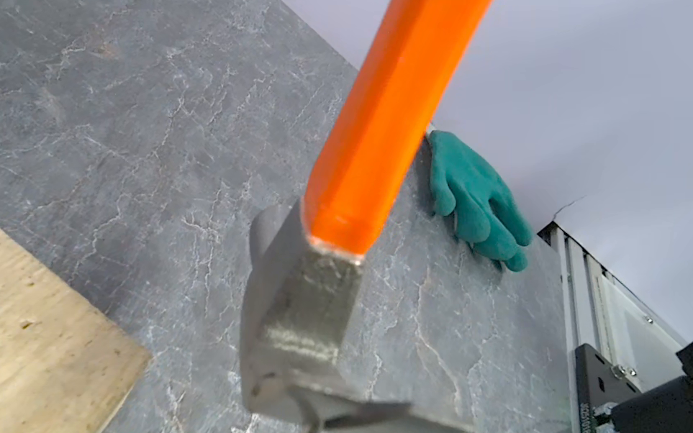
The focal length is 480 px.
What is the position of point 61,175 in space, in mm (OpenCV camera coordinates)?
(-138, -20, 217)

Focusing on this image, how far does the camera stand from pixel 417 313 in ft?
1.11

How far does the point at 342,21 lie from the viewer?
0.59m

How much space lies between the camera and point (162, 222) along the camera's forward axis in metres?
0.24

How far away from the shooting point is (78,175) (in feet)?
0.74

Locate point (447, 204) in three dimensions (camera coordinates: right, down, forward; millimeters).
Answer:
(80, -6, 443)

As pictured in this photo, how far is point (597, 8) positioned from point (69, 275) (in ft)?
1.83

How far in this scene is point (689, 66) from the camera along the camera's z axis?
1.884 ft

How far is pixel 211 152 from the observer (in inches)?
12.13

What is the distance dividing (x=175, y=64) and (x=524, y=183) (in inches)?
17.80

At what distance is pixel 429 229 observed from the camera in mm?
433

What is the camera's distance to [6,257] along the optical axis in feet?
0.43

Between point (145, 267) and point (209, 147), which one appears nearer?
point (145, 267)

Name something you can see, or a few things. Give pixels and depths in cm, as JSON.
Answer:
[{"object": "green glove", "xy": [477, 211], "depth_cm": 44.2}]

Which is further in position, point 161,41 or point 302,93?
point 302,93

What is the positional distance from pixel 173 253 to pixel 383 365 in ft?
0.44

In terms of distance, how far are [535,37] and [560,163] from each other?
135mm

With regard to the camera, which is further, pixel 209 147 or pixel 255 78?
pixel 255 78
